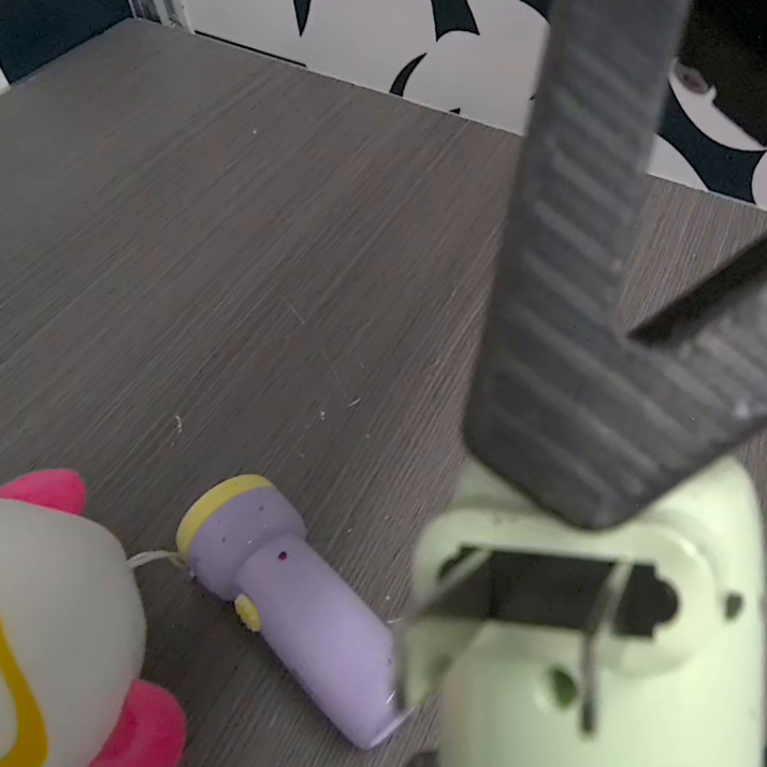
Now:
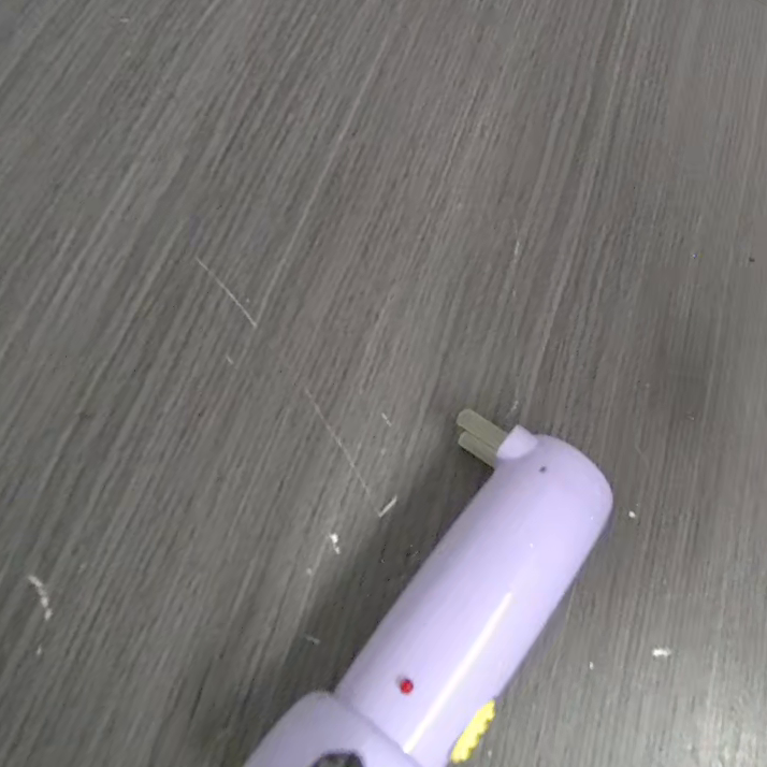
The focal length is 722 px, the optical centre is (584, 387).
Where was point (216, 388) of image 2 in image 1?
[277, 345]
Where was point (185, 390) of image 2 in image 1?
[262, 346]
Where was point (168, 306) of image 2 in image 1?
[262, 312]
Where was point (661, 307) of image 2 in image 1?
hidden
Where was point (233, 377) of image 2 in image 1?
[286, 341]
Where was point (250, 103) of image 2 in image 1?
[321, 233]
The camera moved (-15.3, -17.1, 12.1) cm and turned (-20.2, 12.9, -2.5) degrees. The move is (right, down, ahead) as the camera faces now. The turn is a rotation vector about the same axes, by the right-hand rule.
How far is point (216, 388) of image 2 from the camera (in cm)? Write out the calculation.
Same point in image 1: (277, 345)
Lens distortion: small
With the camera's turn undone = (277, 345) rotated by (20.2, -12.9, 2.5) degrees = (23, 22)
Disparity in y = 22 - 388 = -366 px
Pixels from centre = 22 - 387 = -365 px
Depth = (focal length * move down - pixels from centre * move ahead) / disparity = (722 * (-17.1) - (-365) * 12.1) / (-366) = (-12346.2 - (-4416.5)) / (-366) = -7929.7 / (-366) = 21.7 cm
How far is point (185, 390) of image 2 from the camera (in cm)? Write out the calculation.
Same point in image 1: (262, 346)
Lens distortion: small
With the camera's turn undone = (262, 346) rotated by (20.2, -12.9, 2.5) degrees = (1, 22)
Disparity in y = 22 - 390 = -368 px
Pixels from centre = 22 - 387 = -365 px
Depth = (focal length * move down - pixels from centre * move ahead) / disparity = (722 * (-17.1) - (-365) * 12.1) / (-368) = (-12346.2 - (-4416.5)) / (-368) = -7929.7 / (-368) = 21.5 cm
